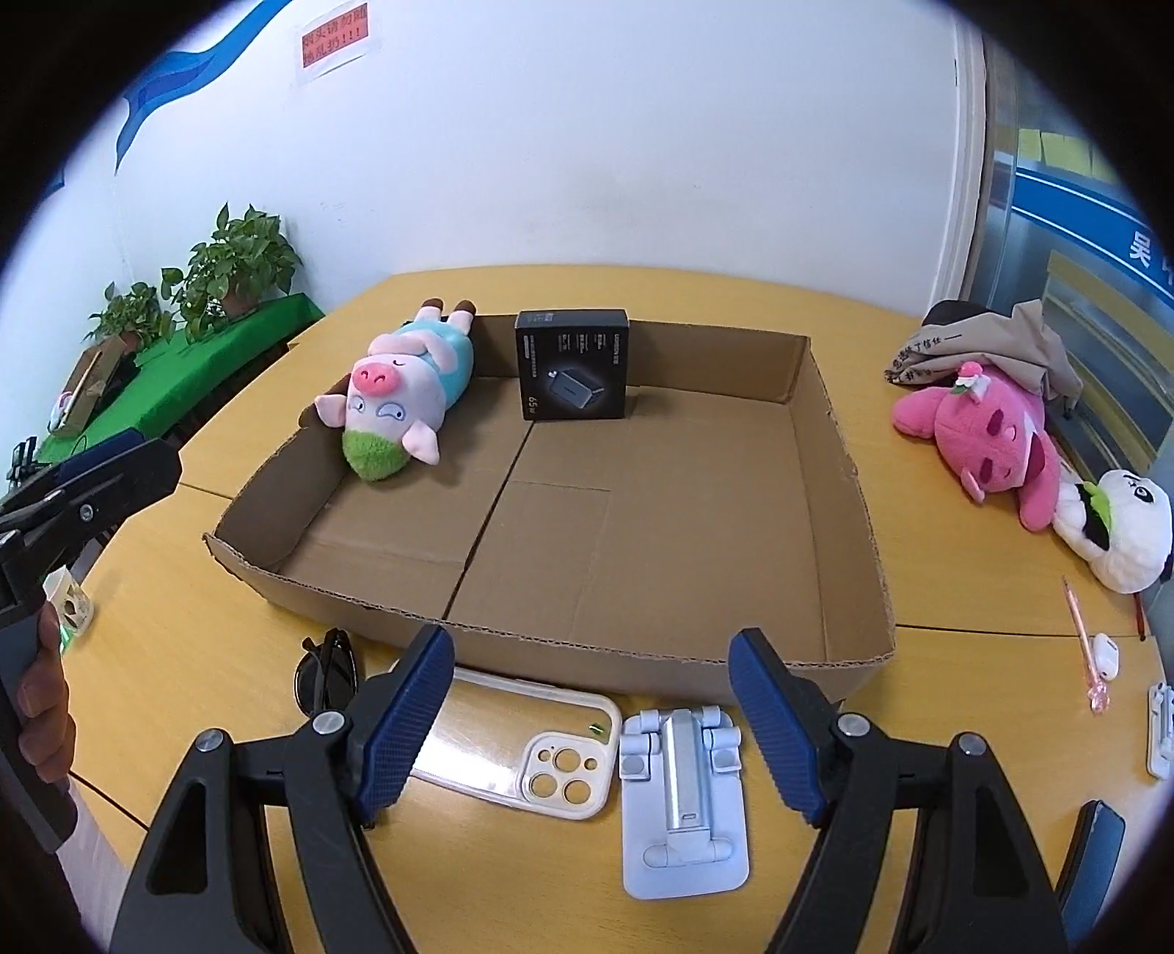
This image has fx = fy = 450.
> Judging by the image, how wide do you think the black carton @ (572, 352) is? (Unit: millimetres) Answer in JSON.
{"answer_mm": 98}
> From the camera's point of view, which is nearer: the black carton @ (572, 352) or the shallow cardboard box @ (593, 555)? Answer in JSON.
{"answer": "shallow cardboard box"}
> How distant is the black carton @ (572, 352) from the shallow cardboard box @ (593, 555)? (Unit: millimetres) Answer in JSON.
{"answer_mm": 184}
